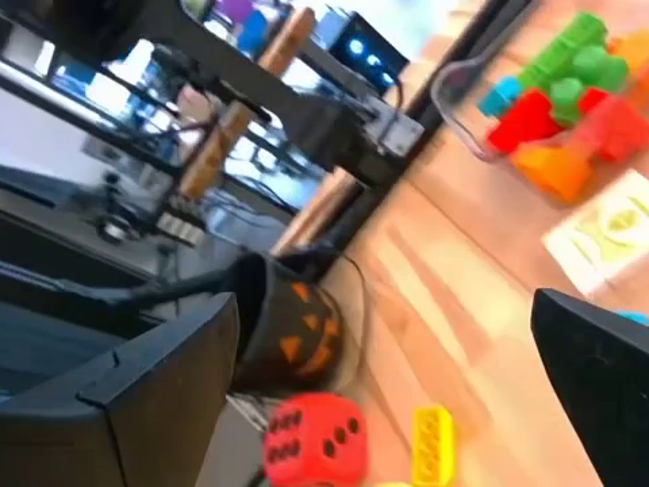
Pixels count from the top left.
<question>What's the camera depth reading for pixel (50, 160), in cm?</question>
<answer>Roughly 397 cm.</answer>
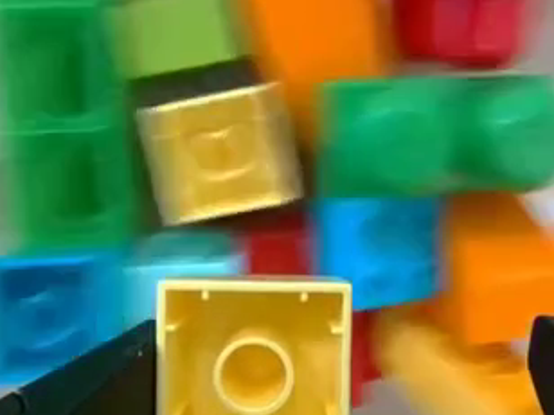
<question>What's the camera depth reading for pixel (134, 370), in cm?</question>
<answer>Roughly 9 cm.</answer>
